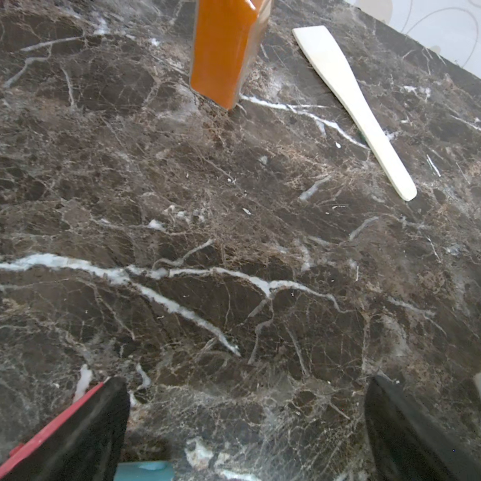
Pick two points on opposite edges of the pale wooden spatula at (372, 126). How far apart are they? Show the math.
Actual size ≈ 20.6 cm
Edges: (306, 27), (416, 191)
Size in pixels = √((416 − 306)² + (191 − 27)²) = 197 px
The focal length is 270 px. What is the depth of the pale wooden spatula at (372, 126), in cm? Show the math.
Depth = focal length × actual size / size in pixels = 270 × 20.6 / 197 = 28.2 cm
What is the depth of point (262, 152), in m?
0.235
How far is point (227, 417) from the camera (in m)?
0.165
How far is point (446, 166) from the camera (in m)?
0.300
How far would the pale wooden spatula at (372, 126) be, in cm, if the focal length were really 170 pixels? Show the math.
Depth = focal length × actual size / size in pixels = 170 × 20.6 / 197 = 17.8 cm
